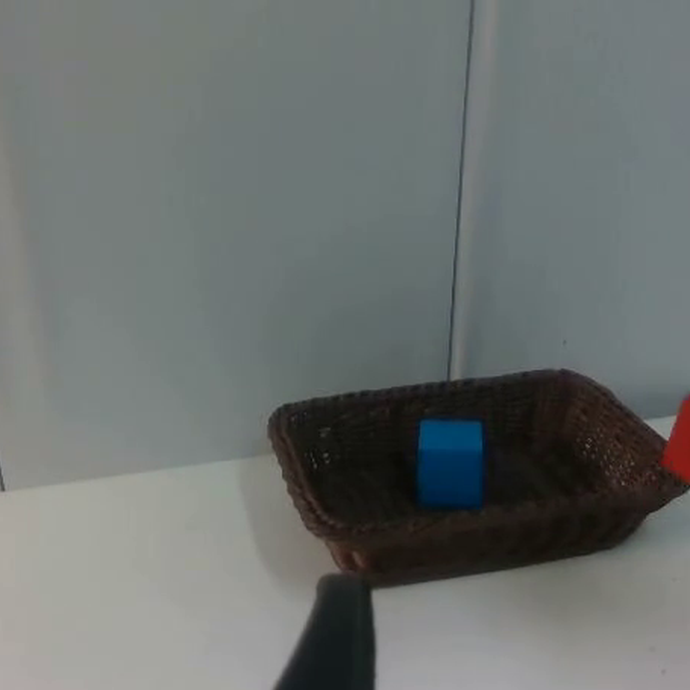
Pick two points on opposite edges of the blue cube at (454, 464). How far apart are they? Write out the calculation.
Actual span ≈ 4.9 cm
Endpoints: (417, 464), (483, 464)
Apparent span = 483 - 417 = 66 px
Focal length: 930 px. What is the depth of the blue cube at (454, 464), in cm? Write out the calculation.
Distance from the camera = focal length × actual span / apparent span = 930 × 4.9 / 66 = 69.0 cm
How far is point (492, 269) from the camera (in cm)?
79.7
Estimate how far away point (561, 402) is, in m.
0.81
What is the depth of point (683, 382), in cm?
90.8
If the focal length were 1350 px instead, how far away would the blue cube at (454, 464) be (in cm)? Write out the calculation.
Distance from the camera = focal length × actual span / apparent span = 1350 × 4.9 / 66 = 100.2 cm
